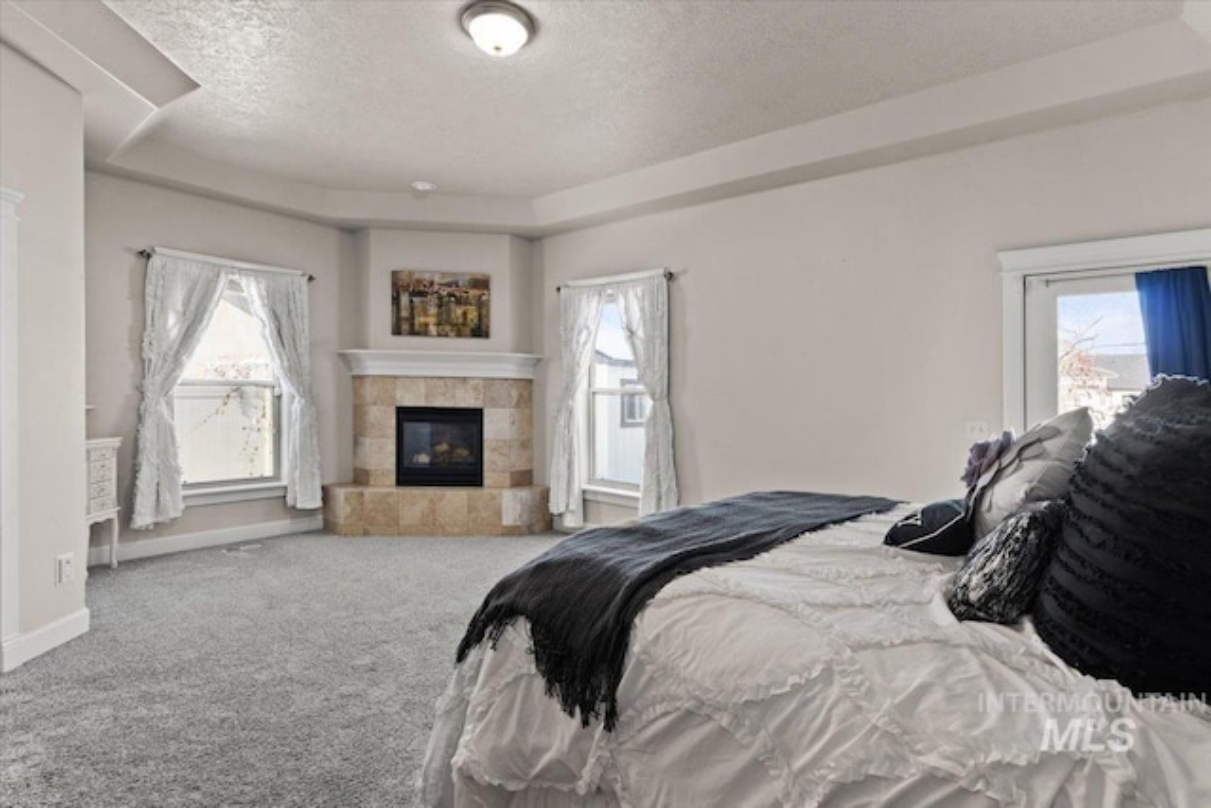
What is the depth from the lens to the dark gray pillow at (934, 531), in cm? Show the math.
Edges: (883, 538), (974, 538)
Real size across the view ≈ 24.8 cm
Size in the image = 974 − 883 = 91 px
Focal length ≈ 680 px
Depth = focal length × real size ÷ size in the image = 680 × 24.8 ÷ 91 = 185.3 cm
